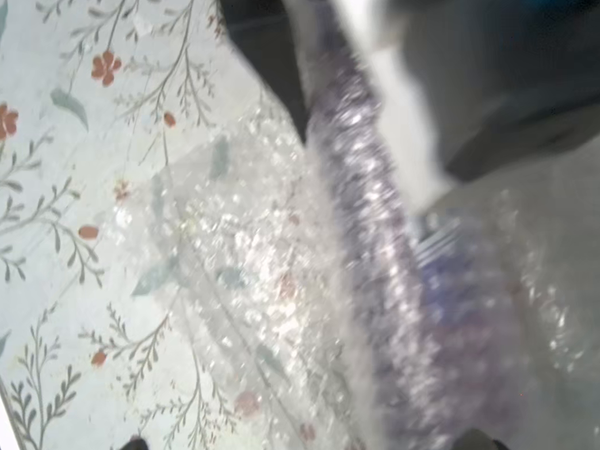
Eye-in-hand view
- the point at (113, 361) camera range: 201 mm
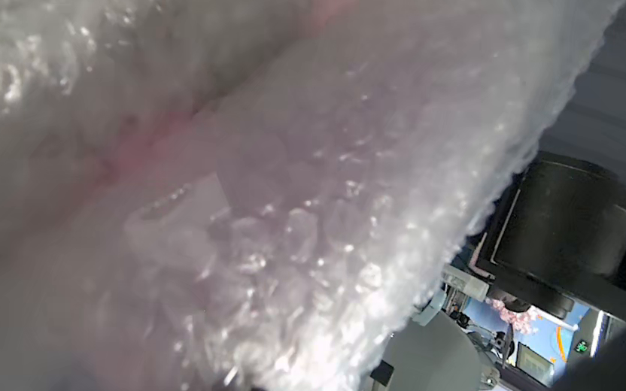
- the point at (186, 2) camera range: 108 mm
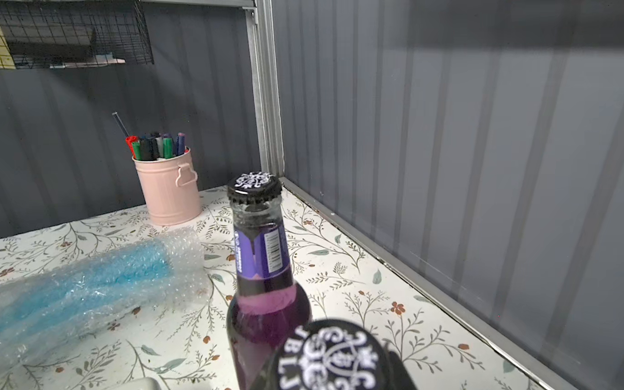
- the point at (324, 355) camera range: 67 mm
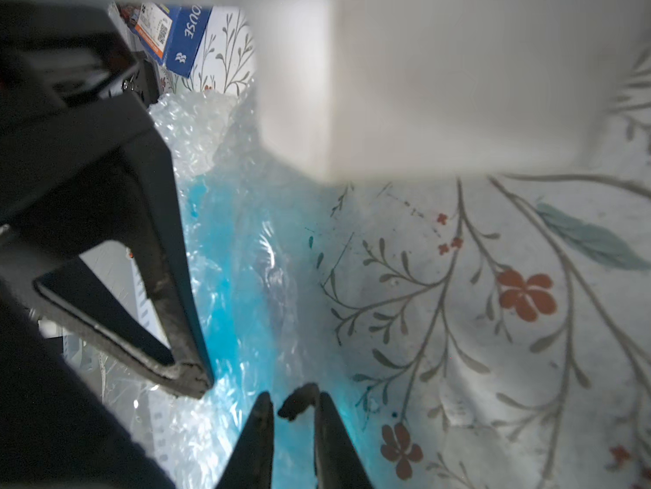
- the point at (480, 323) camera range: 108 mm
